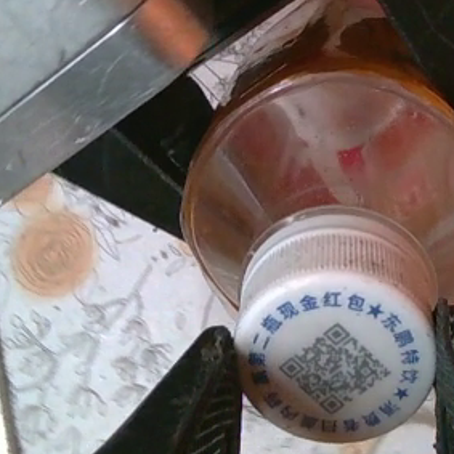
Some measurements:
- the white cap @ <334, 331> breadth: 27 mm
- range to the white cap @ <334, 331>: 86 mm
